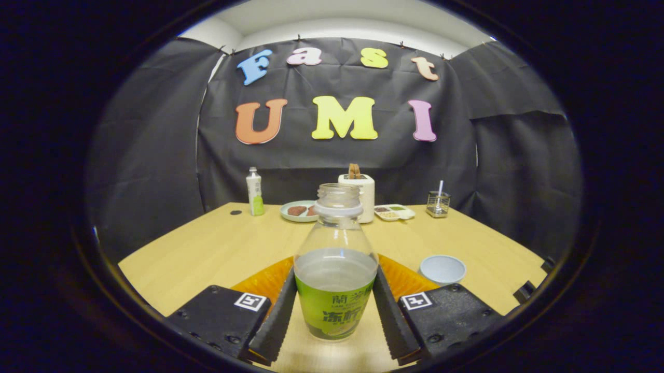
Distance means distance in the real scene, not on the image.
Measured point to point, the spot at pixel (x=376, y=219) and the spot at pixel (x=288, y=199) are 0.475 metres apart.
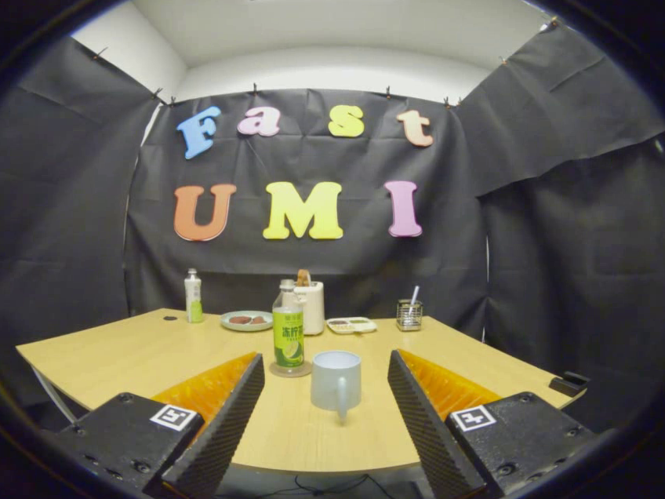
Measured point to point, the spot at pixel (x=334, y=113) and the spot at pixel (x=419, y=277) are 1.047 metres apart.
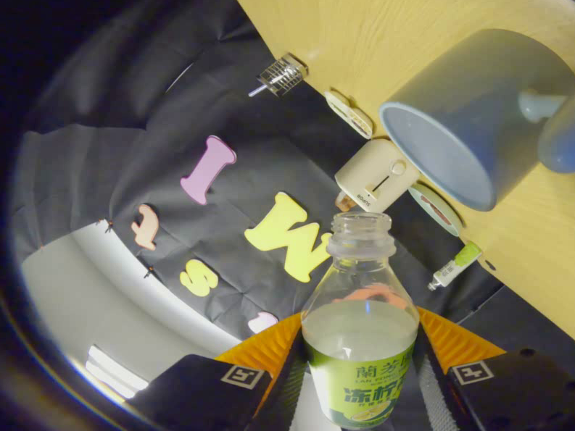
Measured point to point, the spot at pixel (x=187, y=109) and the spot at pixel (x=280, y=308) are 1.009 metres apart.
